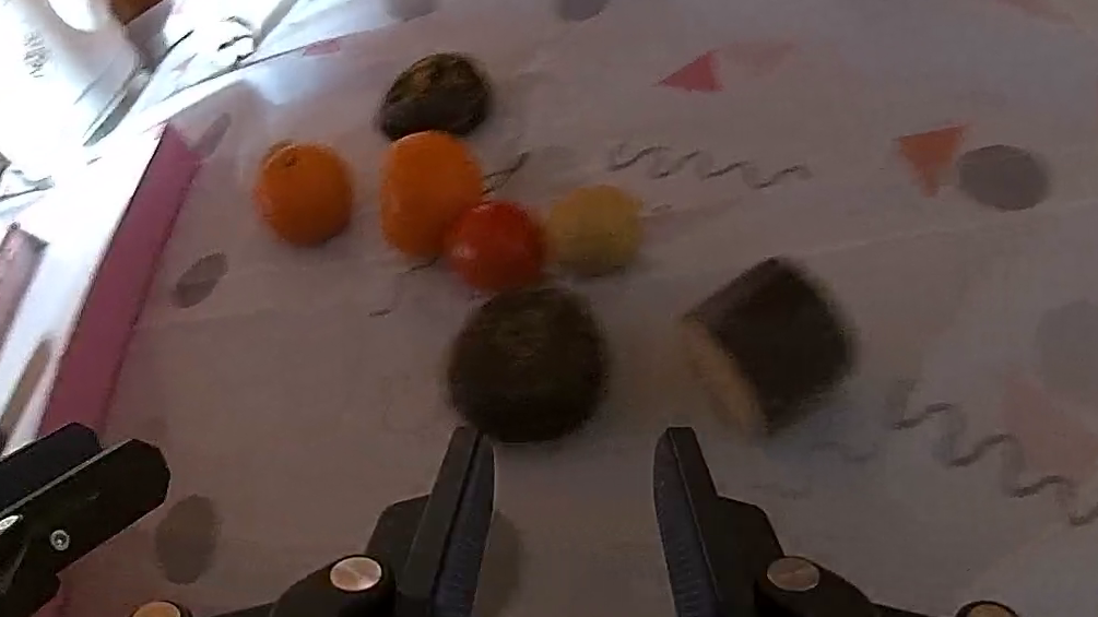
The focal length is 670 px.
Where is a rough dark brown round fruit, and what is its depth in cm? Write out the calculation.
Pixel: (529, 359)
Edge pixels: (447, 373), (606, 357)
Apparent size = sqrt((606 - 447)**2 + (373 - 357)**2) = 160 px
Physical size ~ 4.1 cm
Depth = focal length * physical size / apparent size = 670 * 4.1 / 160 = 17.2 cm
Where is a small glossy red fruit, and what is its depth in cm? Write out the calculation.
Pixel: (498, 240)
Edge pixels: (447, 246), (543, 246)
Apparent size = 543 - 447 = 96 px
Physical size ~ 3.0 cm
Depth = focal length * physical size / apparent size = 670 * 3.0 / 96 = 20.9 cm
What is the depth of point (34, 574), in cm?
9.7
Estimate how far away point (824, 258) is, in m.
0.179
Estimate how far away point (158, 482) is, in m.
0.140
